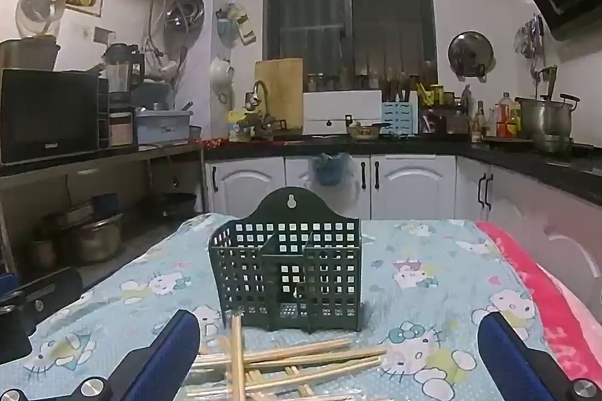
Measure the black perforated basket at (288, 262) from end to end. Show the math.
Actual size ≈ 17.7 cm
Edges: (284, 187), (284, 327)
Size in pixels = 327 - 187 = 140 px
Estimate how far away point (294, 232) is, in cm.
44.3
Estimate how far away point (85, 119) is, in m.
0.824
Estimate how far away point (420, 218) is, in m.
1.626
